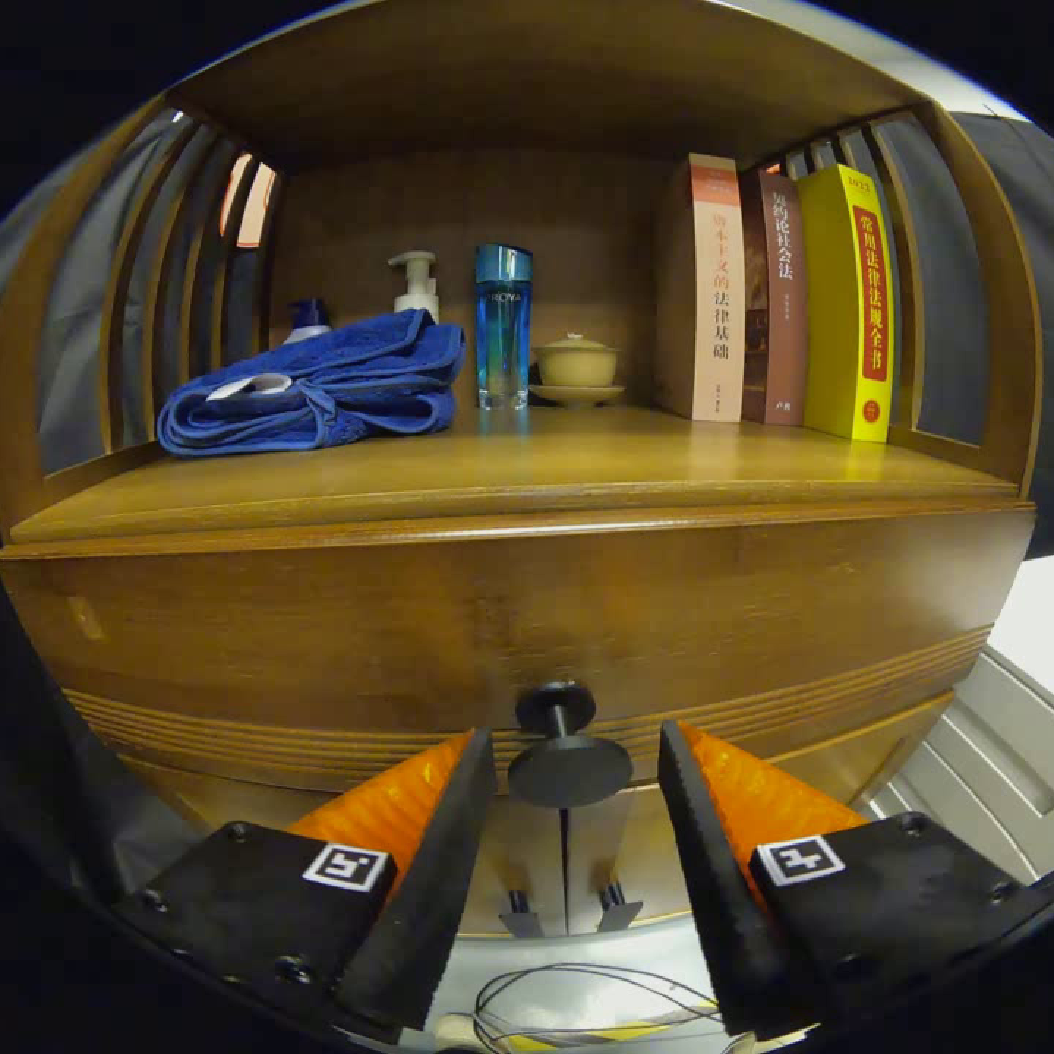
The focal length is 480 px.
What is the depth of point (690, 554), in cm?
14.0
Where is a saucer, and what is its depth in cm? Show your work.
Location: (578, 397)
Opposite edges: (537, 396), (617, 396)
Apparent size = 617 − 537 = 80 px
Physical size ≈ 6.8 cm
Distance = focal length × physical size / apparent size = 480 × 6.8 / 80 = 40.8 cm
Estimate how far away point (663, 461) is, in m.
0.17
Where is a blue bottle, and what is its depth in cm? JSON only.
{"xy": [501, 349], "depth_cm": 38.7}
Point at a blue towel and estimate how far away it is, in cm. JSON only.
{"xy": [371, 371], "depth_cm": 21.9}
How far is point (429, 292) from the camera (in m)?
0.37
